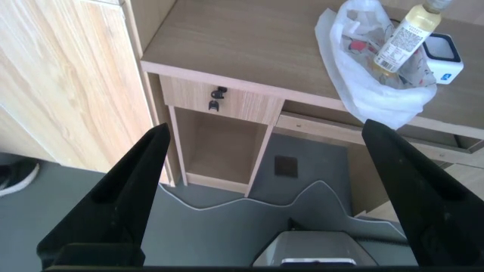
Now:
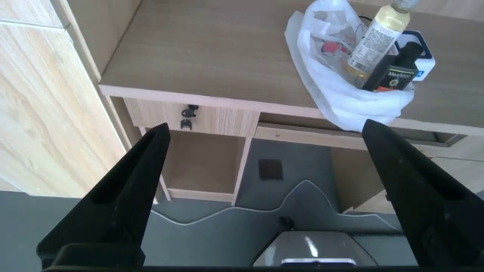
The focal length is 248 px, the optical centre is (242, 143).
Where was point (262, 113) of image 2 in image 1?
[286, 101]
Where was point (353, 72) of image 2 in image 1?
[378, 70]
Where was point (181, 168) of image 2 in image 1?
[201, 154]
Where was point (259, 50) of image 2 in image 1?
[288, 42]
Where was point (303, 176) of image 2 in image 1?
[318, 176]
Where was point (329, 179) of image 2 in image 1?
[343, 182]
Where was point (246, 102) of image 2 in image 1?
[273, 88]
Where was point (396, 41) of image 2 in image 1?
[425, 42]
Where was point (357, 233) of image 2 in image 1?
[365, 239]
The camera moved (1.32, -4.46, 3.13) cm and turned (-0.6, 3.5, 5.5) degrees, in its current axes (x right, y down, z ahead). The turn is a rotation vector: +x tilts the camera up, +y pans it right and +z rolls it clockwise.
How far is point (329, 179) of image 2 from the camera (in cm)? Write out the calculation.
Same point in image 1: (343, 182)
Lens distortion: small
Corrected for the turn = (343, 182) rotated by (0.6, -3.5, -5.5) degrees = (329, 170)
Disparity in y = 170 - 179 = -9 px, too small to triangulate
Estimated depth ≈ 121.9 cm
